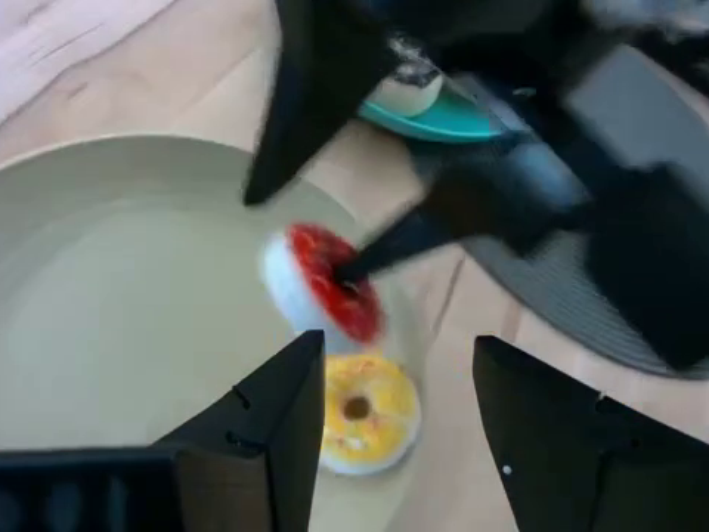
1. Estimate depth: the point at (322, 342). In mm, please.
101
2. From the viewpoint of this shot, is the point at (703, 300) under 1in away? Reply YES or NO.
NO
